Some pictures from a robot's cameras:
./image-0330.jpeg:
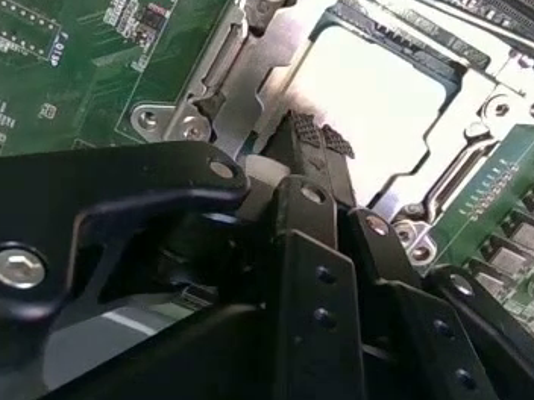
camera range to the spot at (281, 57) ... 15.2 centimeters
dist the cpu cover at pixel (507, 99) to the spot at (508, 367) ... 8.3 centimeters
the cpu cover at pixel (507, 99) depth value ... 15.9 centimeters
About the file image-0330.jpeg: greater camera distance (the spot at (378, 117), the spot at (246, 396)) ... The spot at (378, 117)
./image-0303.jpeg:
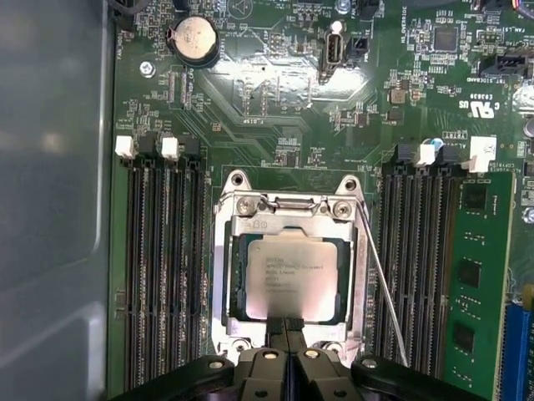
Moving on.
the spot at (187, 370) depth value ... 10.1 centimeters
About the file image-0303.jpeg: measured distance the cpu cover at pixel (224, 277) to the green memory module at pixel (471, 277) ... 11.3 centimeters
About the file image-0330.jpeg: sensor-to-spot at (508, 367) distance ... 10.2 centimeters
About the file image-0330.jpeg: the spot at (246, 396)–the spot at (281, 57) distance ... 9.9 centimeters
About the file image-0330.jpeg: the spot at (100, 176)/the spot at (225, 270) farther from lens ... The spot at (225, 270)
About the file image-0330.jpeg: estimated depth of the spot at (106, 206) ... 8.6 centimeters
